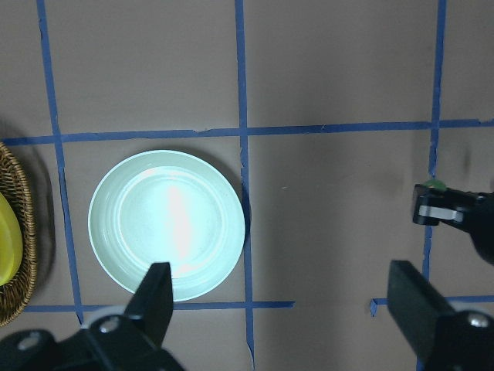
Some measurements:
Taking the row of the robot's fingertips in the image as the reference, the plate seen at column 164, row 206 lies above it.
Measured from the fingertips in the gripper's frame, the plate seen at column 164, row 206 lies 0.133 metres left, 0.054 metres down and 0.299 metres forward.
